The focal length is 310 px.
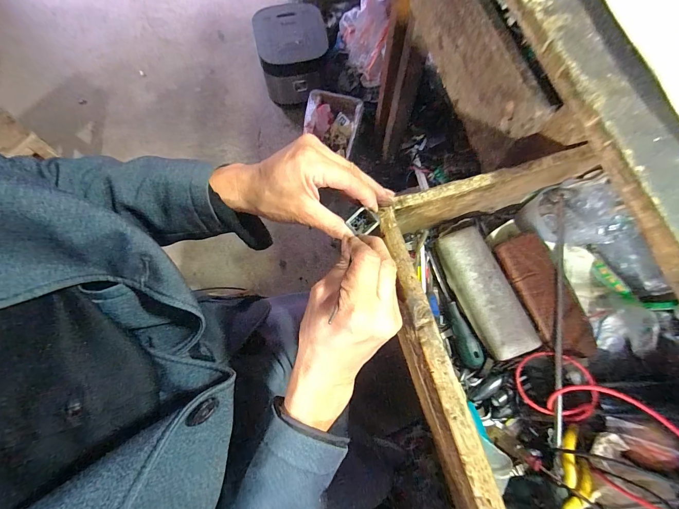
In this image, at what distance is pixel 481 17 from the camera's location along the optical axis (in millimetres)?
399

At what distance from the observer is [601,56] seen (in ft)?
0.89

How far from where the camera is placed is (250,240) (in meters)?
0.36

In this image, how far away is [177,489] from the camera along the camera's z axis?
0.661 feet

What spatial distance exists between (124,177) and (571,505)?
1.647 feet

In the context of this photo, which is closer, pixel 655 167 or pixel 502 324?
pixel 655 167

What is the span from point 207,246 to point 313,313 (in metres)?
0.90

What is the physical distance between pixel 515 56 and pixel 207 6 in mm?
1670

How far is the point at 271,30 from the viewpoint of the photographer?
111.5 centimetres

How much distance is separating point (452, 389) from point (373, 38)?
1158 mm

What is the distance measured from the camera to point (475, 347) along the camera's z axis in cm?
35.1

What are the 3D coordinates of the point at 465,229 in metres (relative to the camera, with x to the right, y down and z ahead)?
(0.151, -0.030, 0.374)

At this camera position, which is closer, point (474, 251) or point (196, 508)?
point (196, 508)

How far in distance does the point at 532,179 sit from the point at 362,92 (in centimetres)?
95.9

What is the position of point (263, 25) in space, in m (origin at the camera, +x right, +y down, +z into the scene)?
(-0.278, -0.835, 1.131)

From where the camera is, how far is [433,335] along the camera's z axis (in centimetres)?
27.8

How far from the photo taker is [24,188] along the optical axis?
0.19m

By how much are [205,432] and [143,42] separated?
5.540 ft

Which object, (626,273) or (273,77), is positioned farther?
(273,77)

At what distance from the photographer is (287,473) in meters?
0.25

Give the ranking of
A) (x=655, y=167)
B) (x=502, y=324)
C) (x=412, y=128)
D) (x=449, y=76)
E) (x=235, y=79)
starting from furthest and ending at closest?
(x=235, y=79), (x=412, y=128), (x=449, y=76), (x=502, y=324), (x=655, y=167)

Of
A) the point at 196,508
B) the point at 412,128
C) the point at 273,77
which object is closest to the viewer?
the point at 196,508

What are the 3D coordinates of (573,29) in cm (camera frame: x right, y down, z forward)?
(20.8, -20.0, 27.6)
